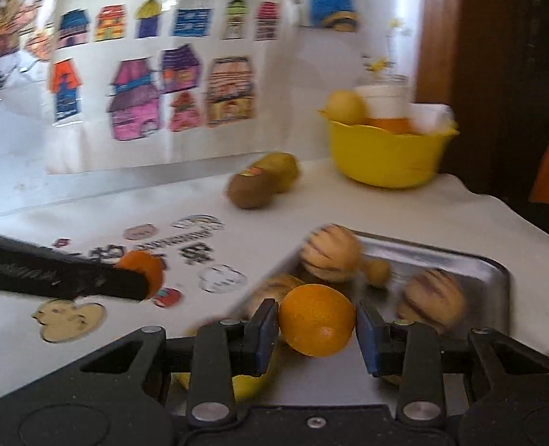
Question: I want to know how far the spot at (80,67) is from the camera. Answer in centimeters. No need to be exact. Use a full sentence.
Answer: Looking through the camera, the spot at (80,67) is about 39 centimeters away.

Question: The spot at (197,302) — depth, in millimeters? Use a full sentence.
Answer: The spot at (197,302) sits 294 millimeters from the camera.

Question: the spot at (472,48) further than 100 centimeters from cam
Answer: no

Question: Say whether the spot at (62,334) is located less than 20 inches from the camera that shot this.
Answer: yes

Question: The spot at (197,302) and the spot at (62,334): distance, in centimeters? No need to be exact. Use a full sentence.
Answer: The 3D distance between the spot at (197,302) and the spot at (62,334) comes to 12 centimeters.

